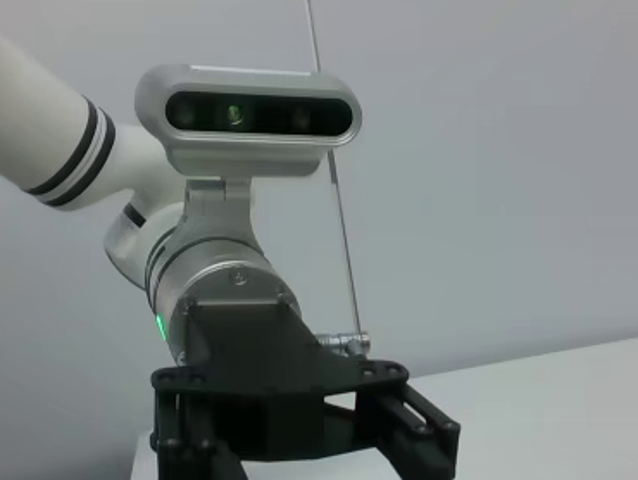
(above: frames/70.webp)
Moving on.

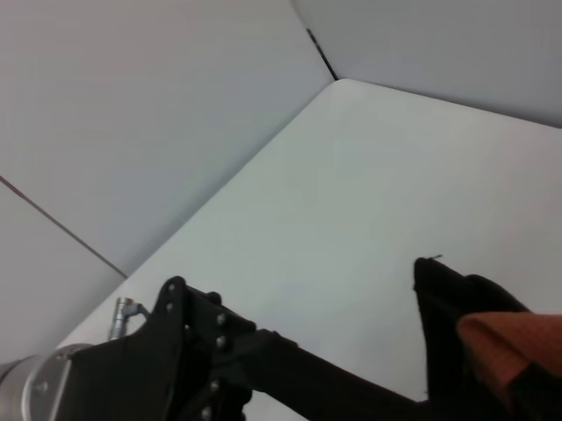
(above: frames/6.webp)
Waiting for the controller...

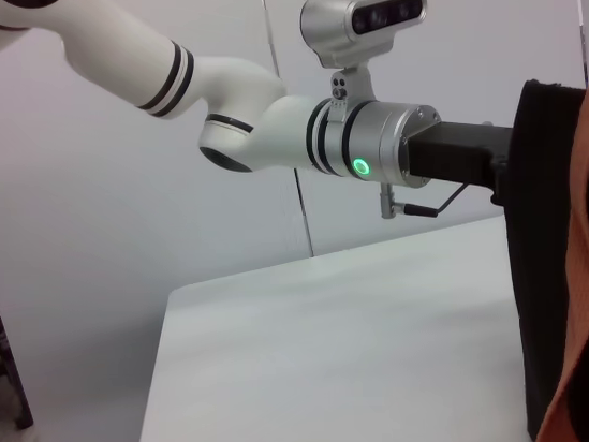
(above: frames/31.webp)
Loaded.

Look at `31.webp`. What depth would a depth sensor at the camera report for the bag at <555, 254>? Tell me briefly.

Depth: 299 millimetres.

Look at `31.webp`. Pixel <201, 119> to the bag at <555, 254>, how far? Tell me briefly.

584 millimetres

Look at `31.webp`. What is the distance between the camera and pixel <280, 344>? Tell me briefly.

Roughly 574 millimetres.

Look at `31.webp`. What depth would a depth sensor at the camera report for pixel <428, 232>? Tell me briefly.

Its depth is about 857 millimetres.

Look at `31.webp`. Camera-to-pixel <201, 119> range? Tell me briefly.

Estimated at 814 millimetres.

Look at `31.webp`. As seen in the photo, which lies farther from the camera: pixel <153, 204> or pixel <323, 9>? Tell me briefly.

Pixel <153, 204> is more distant.

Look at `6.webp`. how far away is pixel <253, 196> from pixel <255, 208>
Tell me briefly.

Close to 27 millimetres.

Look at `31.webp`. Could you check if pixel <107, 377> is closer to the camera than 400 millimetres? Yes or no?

No.

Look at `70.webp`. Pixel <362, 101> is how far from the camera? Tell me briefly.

840 millimetres from the camera.

